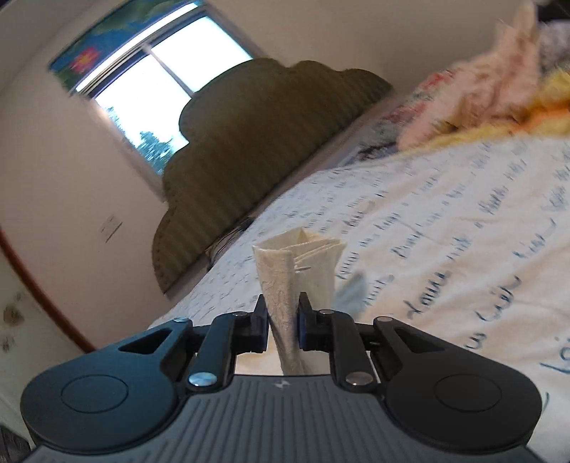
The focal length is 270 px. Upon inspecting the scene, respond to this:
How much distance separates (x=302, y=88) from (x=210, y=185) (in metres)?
0.880

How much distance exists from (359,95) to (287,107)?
1.896 ft

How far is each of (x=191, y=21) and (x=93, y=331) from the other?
235.1cm

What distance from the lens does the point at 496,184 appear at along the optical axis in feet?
0.727

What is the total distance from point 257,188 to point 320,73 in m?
0.945

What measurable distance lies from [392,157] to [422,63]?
152.4 centimetres

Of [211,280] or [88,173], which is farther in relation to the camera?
[88,173]

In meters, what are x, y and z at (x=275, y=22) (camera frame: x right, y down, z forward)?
(-0.081, -1.606, 1.466)

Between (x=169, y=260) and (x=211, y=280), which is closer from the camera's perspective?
(x=211, y=280)

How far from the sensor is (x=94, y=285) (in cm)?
142.3

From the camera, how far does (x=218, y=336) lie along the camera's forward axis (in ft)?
0.250

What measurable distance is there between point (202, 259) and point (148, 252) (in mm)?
362

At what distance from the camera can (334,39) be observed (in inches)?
62.31

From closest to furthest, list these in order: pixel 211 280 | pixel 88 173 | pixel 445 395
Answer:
pixel 445 395
pixel 211 280
pixel 88 173

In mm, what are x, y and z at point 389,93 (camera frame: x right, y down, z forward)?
(806, -1144, 1729)

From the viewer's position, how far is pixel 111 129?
133.8 centimetres

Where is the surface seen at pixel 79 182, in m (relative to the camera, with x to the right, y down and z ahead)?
(-1.349, -0.378, 1.315)

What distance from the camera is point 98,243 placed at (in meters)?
1.405

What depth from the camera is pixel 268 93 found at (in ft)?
4.908

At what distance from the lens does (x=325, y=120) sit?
1623 millimetres

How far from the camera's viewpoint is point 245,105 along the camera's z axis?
1.470m

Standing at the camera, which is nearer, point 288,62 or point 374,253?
point 374,253

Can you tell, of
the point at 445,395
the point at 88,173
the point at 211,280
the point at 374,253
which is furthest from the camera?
the point at 88,173
